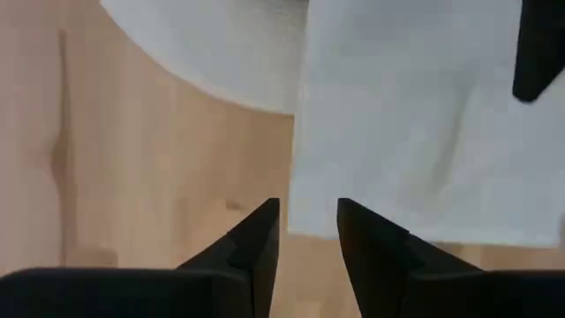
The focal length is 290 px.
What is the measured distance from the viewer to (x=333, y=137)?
0.231 metres

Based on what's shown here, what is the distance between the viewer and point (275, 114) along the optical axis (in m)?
0.228

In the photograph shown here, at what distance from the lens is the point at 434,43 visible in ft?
0.724

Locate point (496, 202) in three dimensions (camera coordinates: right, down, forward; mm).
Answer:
(180, 35, 240)

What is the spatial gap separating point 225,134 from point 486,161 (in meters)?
0.216

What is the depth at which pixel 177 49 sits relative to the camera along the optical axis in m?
0.219

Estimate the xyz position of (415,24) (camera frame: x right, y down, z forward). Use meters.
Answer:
(0.101, -0.106, 0.218)

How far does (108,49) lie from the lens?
0.221 metres

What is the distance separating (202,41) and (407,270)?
0.216m

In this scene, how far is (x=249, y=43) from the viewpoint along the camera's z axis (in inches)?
8.61

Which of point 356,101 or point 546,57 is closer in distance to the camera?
point 546,57

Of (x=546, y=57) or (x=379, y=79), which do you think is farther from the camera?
(x=379, y=79)

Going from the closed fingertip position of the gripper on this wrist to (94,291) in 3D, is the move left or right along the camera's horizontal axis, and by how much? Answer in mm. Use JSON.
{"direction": "left", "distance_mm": 33}

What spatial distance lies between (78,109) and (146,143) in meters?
0.061

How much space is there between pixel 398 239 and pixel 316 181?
0.166 metres

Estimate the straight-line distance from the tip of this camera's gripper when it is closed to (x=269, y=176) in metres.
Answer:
0.128

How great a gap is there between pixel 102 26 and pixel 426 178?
0.285m

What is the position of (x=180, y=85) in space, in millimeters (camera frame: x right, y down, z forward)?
(-82, -60, 224)

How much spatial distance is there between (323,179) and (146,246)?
0.528ft

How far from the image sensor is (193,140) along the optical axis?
0.758 ft

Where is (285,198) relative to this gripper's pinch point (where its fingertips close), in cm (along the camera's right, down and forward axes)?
(-0.9, 1.1, 12.8)

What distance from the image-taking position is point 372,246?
7.4 cm

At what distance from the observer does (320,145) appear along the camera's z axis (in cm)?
23.2

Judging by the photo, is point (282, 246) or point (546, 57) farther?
point (282, 246)

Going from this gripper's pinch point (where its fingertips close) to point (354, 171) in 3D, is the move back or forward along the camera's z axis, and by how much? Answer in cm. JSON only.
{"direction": "forward", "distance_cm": 12.6}
